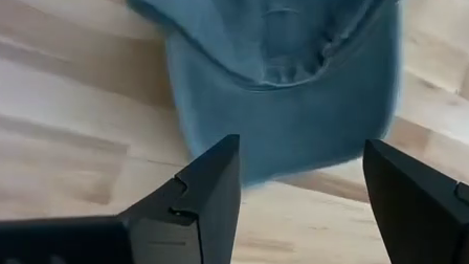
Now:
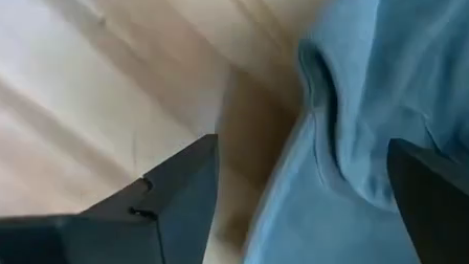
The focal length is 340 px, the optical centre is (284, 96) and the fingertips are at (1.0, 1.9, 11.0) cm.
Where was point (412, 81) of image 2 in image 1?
out of view
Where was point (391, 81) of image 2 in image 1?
[244, 1]
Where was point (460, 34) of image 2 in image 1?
out of view
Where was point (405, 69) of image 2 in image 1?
out of view
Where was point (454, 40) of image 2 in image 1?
out of view
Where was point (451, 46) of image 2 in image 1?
out of view
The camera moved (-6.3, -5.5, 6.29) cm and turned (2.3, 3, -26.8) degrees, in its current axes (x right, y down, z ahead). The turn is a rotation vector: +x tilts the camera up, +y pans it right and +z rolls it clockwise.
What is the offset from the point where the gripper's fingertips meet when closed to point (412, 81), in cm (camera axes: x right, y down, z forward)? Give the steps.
Match in image 1: out of view, so can't triangulate
Estimated depth ≈ 18.3 cm
Right of the camera = (x − centre x) × depth ÷ focal length = (412 − 284) × 18.3 ÷ 340 = 6.9 cm
Down from the camera = (y − centre y) × depth ÷ focal length = (81 − 96) × 18.3 ÷ 340 = -0.8 cm
From the fingertips = (right, down, depth) − fingertips = (6.9, -0.8, 18.3) − (1.0, 1.9, 11.0) = (5.9, -2.7, 7.3) cm
Is that point where the fingertips would close? no
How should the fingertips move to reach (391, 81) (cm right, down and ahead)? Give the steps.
Match in image 1: (244, 1)
Lens distortion: small
With the camera's turn undone = (244, 1) rotated by (-2.3, -3, 26.8) degrees = (271, 3)
Parallax in x = 271 − 391 = -120 px
Pixels from centre = 271 − 284 = -13 px
Depth = (focal length × move right − pixels from centre × move ahead) ÷ parallax = (340 × (-6.3) − (-13) × 6.29) ÷ (-120) = (-2142 − (-81.77)) ÷ (-120) = -2060.23 ÷ (-120) = 17.2 cm
Right of the camera = (x − centre x) × depth ÷ focal length = (391 − 284) × 17.2 ÷ 340 = 5.4 cm
Down from the camera = (y − centre y) × depth ÷ focal length = (81 − 96) × 17.2 ÷ 340 = -0.8 cm
From the fingertips = (right, down, depth) − fingertips = (5.4, -0.8, 17.2) − (1.0, 1.9, 11.0) = (4.4, -2.7, 6.2) cm
Is that point where the fingertips would close? no
